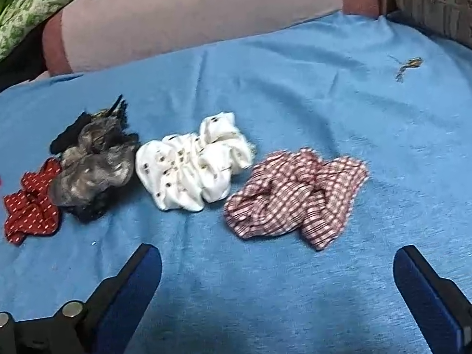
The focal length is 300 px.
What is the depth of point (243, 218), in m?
0.190
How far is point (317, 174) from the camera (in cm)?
20.2
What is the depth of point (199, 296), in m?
0.168
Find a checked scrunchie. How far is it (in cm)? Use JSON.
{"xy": [297, 197], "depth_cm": 18.8}
